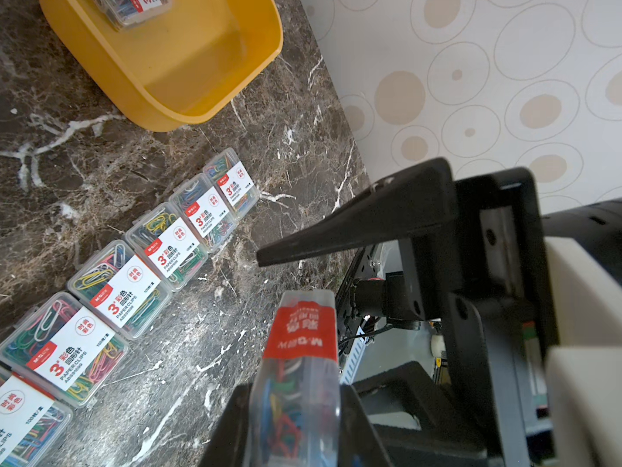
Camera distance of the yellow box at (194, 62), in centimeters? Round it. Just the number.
34

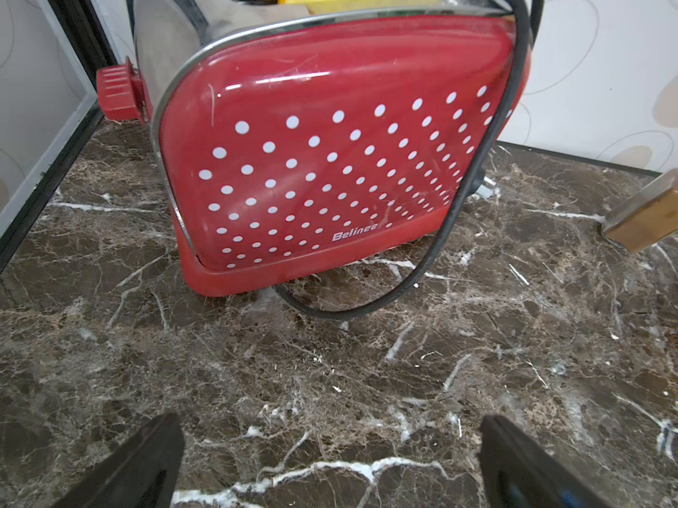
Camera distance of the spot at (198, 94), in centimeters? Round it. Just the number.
13

